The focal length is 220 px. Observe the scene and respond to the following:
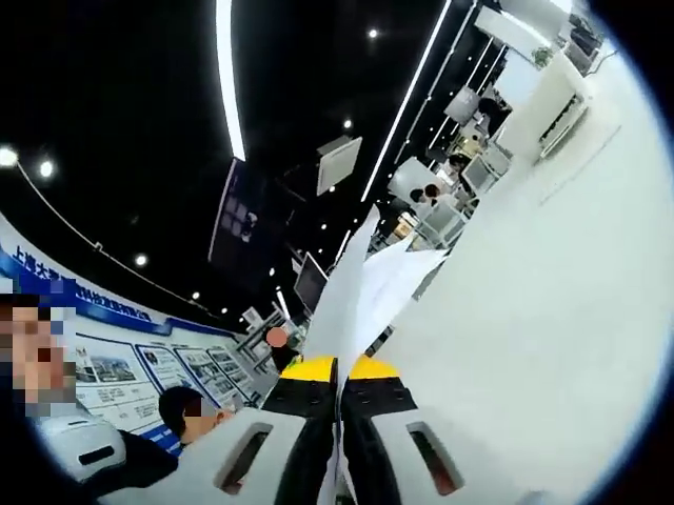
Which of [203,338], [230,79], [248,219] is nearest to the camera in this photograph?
[248,219]

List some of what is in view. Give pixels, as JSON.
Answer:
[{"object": "seated person", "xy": [184, 416]}, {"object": "papers", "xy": [370, 284]}]

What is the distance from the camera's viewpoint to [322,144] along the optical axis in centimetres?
314.4

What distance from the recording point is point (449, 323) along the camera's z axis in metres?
0.356

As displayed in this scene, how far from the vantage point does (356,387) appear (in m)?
0.077

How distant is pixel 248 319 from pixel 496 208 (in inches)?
190.41

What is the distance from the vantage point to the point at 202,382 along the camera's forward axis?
6.351ft

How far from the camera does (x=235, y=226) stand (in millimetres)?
873

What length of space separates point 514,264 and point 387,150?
5.085m

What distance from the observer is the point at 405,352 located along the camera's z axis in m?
0.413

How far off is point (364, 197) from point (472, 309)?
216.51 inches

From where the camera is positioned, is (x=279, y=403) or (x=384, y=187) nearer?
(x=279, y=403)

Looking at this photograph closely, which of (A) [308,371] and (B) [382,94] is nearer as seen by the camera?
(A) [308,371]

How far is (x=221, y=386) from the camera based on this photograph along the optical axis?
2.278 m

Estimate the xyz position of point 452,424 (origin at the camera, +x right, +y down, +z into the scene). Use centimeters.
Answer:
(11.4, 16.8, 15.0)

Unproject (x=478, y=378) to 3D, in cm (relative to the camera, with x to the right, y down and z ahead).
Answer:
(15.3, 13.3, 17.8)

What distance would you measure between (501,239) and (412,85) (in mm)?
4108

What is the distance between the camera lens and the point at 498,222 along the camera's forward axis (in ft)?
1.579
